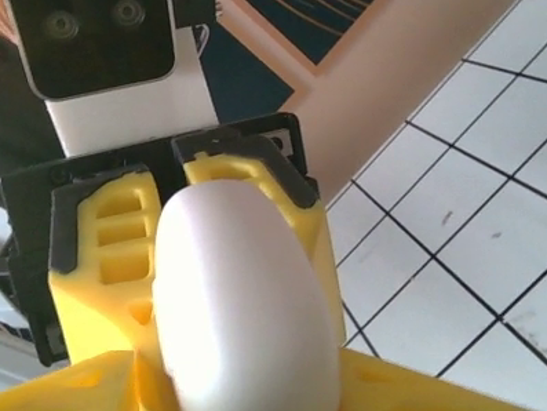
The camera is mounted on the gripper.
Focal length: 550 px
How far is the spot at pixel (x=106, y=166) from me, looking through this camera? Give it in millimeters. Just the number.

156

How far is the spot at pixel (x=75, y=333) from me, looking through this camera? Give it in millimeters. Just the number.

106

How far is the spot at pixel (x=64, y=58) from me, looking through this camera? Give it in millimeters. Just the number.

140

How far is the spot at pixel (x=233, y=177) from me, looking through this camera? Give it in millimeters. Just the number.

139

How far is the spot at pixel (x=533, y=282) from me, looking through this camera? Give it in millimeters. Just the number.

442

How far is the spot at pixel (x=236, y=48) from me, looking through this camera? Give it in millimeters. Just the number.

694

